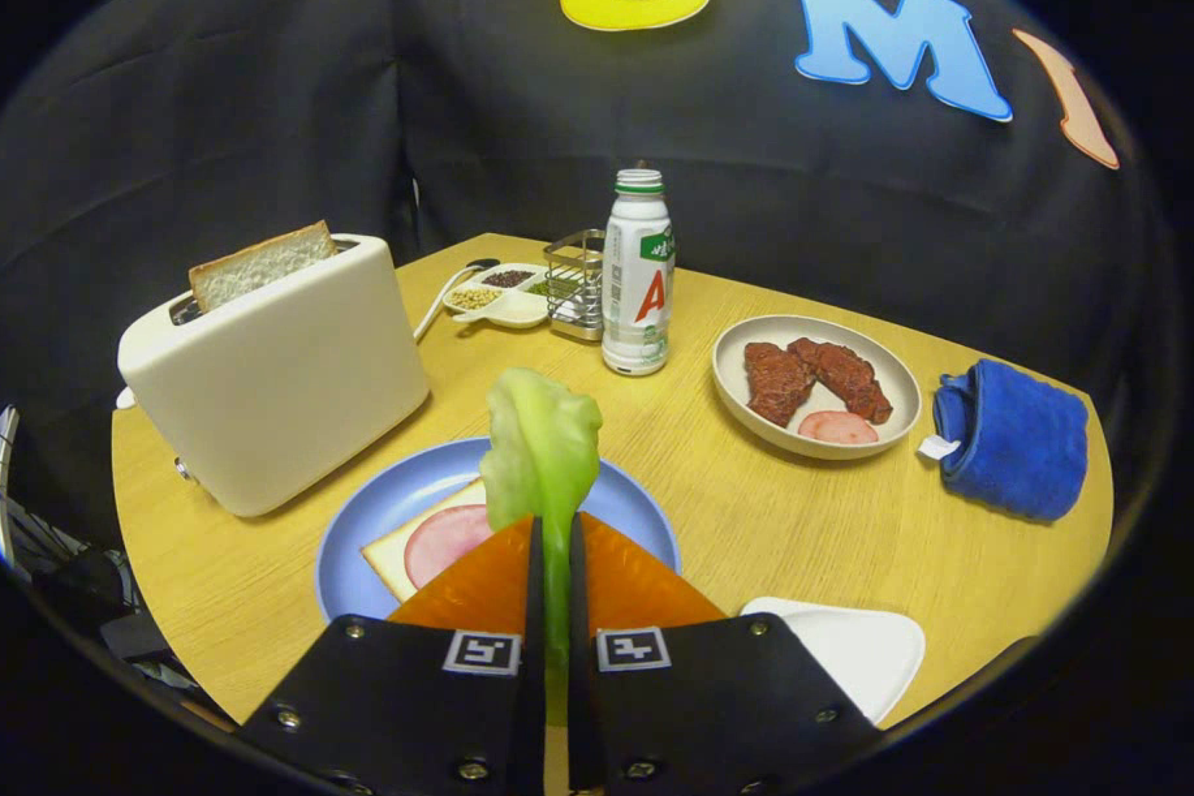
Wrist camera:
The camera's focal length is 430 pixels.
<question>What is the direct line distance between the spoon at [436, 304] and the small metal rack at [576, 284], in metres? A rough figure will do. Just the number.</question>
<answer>0.19</answer>
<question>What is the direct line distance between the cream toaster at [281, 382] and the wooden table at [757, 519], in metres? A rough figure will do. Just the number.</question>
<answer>0.34</answer>
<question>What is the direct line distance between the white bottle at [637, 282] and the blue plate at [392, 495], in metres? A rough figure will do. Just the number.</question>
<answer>0.27</answer>
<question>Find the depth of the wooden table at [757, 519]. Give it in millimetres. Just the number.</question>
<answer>246</answer>
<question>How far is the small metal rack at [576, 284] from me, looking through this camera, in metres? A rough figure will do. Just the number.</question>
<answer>0.45</answer>
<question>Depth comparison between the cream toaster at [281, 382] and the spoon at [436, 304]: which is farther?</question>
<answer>spoon</answer>
